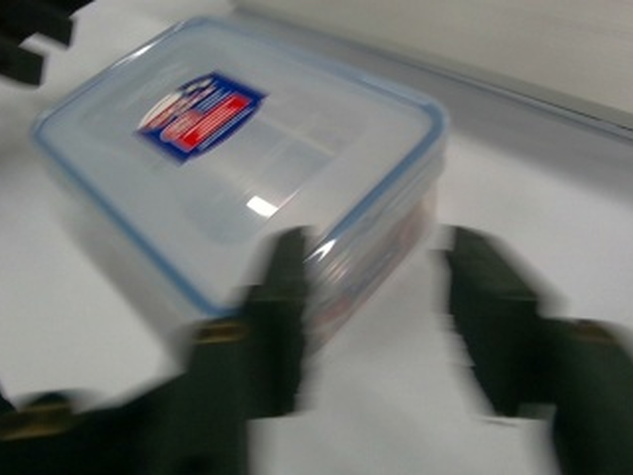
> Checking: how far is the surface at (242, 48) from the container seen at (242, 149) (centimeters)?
7.5 cm
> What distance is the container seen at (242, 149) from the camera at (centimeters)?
18.2 cm
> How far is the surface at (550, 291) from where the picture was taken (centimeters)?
18.4 cm
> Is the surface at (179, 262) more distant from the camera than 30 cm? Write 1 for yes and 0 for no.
0
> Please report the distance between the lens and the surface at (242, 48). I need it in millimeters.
225 mm
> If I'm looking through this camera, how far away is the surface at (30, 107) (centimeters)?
37.4 cm
